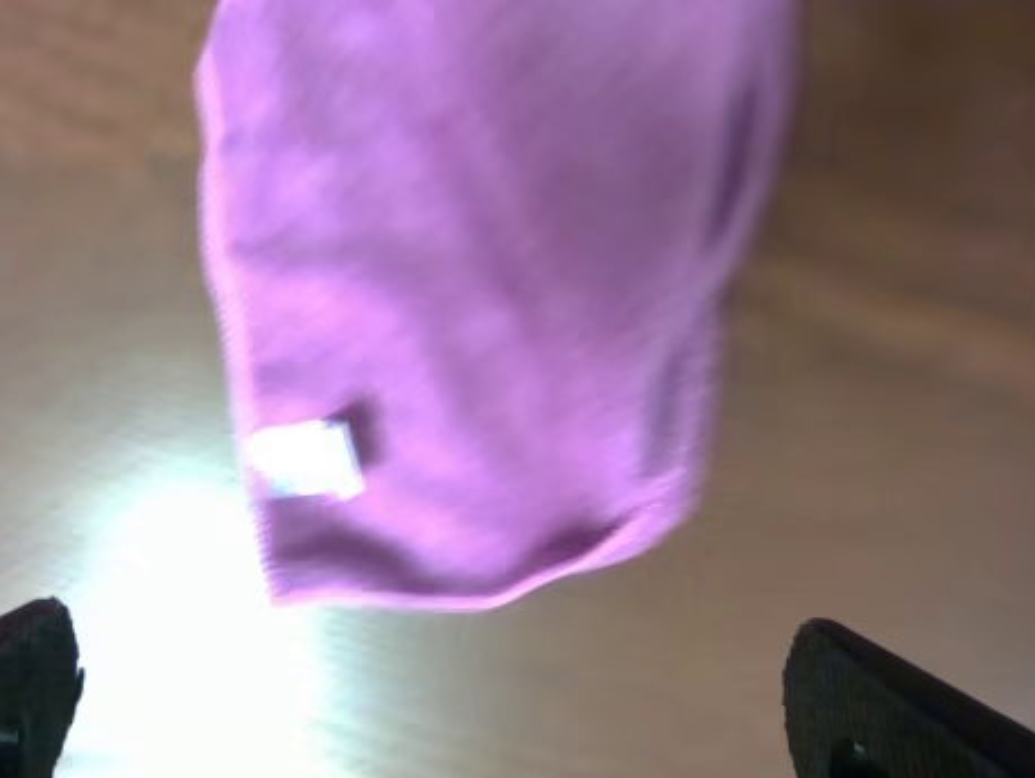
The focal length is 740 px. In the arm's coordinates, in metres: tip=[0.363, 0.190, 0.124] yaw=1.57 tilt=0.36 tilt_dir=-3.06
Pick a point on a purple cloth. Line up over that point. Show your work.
Purple cloth: at (491, 166)
Where the gripper would land: (442, 486)
Offset right in the picture ≈ 0.013 m
Offset up in the picture ≈ 0.096 m
Picture right, in the arm's axes = (cos(yaw), sin(yaw)) = (cos(1.57), sin(1.57)) = (0.001, 1.000)
Picture up, in the arm's axes = (-sin(yaw), cos(yaw)) = (-1.000, 0.001)
Move = offset right × picture right + offset up × picture up = 0.013 × (0.001, 1.000) + 0.096 × (-1.000, 0.001) = (-0.096, 0.013) m
Goal = tip + move = (0.363, 0.190) + (-0.096, 0.013) = (0.267, 0.203) m
Distance to move = √((-0.096)² + 0.013²) = 0.097 m
Lined up before moving (within 0.02 m)? 0.097 ≥ 0.02, so no
